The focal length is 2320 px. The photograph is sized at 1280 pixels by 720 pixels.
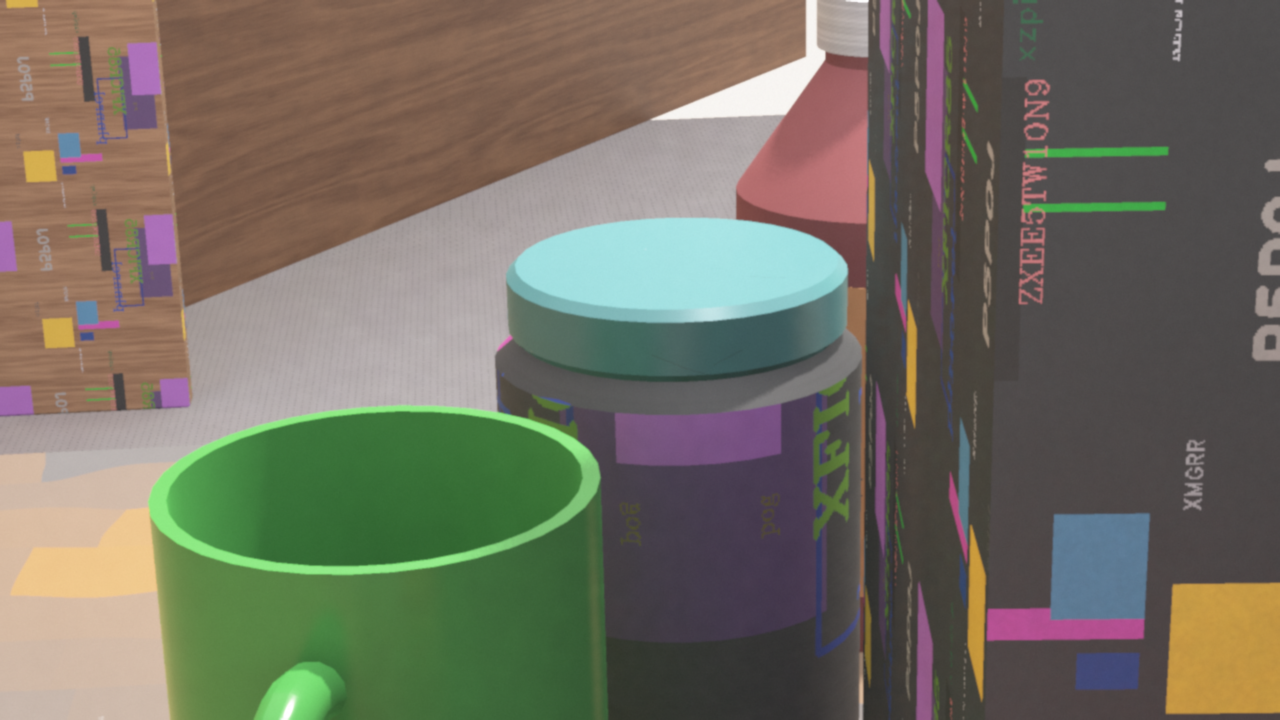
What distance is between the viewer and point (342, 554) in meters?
0.439

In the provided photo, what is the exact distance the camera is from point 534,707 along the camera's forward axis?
38.2cm

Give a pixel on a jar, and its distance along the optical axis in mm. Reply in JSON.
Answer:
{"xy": [706, 455], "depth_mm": 455}

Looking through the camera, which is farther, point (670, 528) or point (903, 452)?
point (670, 528)

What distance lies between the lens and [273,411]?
3.275 meters

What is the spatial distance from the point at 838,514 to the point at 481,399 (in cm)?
283.7

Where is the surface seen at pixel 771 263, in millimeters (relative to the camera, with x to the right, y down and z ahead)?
(27, -20, 478)

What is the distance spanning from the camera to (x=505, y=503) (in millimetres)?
431

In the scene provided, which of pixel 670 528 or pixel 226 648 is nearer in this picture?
pixel 226 648

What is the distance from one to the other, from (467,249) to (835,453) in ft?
11.766

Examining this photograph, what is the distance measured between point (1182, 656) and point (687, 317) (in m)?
0.203

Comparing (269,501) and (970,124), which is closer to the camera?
(970,124)

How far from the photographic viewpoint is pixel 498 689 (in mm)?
376

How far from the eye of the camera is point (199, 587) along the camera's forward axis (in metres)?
0.373

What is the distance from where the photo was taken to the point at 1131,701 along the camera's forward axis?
0.851 feet

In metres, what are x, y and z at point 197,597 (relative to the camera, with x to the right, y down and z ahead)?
(-0.072, 0.038, 0.375)

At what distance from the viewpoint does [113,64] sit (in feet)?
10.274

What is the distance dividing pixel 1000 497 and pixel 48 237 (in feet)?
10.092
